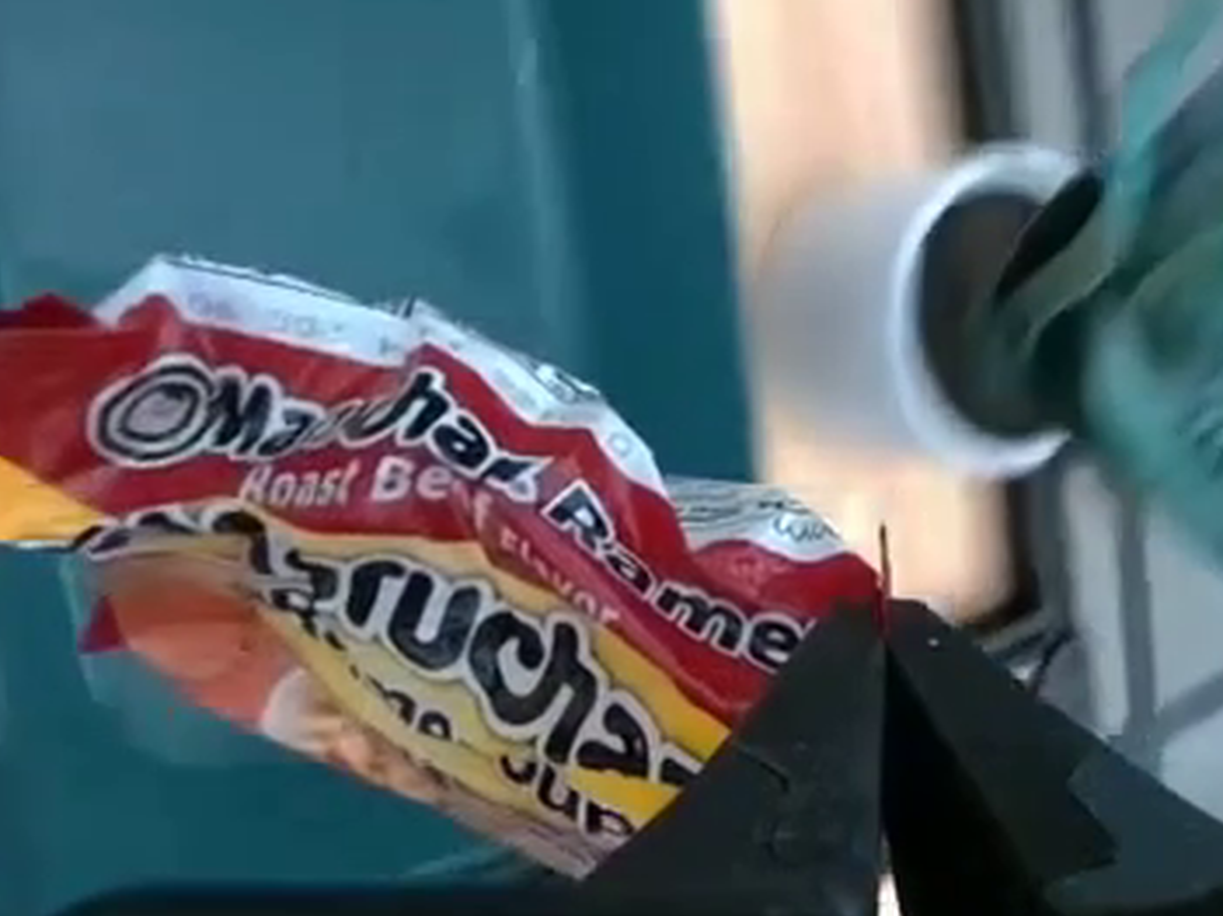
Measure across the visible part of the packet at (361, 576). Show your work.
Real size ≈ 5.1 cm
Endpoints: (281, 741), (478, 337)
Size in pixels = √((478 − 281)² + (741 − 337)²) = 449 px
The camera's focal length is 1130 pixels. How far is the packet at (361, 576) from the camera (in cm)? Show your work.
Distance from the camera = focal length × real size ÷ size in pixels = 1130 × 5.1 ÷ 449 = 12.8 cm
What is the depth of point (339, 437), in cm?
12.6
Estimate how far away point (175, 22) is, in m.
0.276
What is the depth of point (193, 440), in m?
0.127
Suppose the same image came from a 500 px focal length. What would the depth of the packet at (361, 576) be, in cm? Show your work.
Distance from the camera = focal length × real size ÷ size in pixels = 500 × 5.1 ÷ 449 = 5.7 cm
